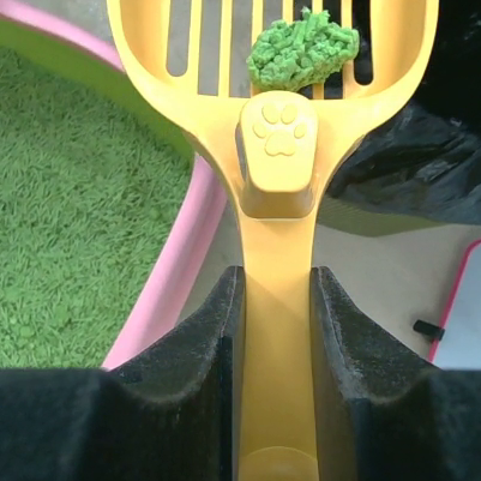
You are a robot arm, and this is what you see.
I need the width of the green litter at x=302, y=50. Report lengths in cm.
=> around 2.1 centimetres
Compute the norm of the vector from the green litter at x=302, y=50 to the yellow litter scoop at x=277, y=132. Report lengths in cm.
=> around 5.5 centimetres
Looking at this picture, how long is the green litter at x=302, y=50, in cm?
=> around 3.6 centimetres
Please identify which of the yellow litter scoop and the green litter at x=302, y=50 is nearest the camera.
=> the yellow litter scoop
